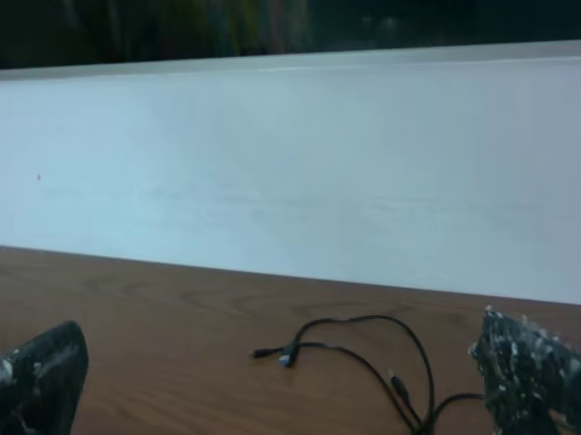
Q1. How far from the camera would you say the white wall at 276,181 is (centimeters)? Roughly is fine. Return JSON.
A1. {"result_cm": 62}

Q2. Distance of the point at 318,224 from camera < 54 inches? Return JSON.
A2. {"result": true}

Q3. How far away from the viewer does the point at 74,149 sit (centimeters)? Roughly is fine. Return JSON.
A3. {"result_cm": 69}

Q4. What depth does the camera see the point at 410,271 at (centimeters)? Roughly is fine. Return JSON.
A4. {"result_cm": 62}

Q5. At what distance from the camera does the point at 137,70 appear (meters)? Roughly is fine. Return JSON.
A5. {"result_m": 0.62}

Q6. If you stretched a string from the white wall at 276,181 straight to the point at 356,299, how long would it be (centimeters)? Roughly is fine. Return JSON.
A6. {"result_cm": 22}

